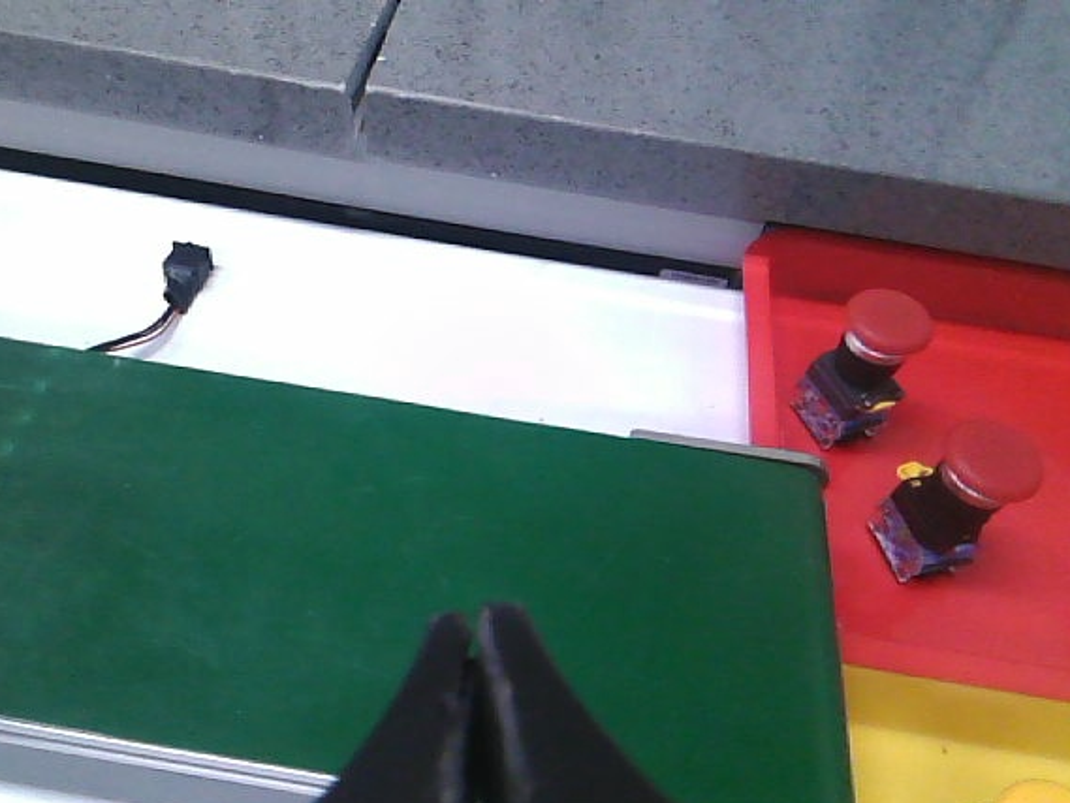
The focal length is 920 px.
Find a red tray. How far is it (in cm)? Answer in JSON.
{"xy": [986, 625], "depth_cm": 40.0}
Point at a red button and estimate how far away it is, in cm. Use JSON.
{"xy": [890, 320], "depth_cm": 40.4}
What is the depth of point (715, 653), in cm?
31.6
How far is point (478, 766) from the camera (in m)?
0.089
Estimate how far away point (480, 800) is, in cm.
9.2
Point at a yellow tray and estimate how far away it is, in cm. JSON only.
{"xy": [935, 747], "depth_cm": 36.8}
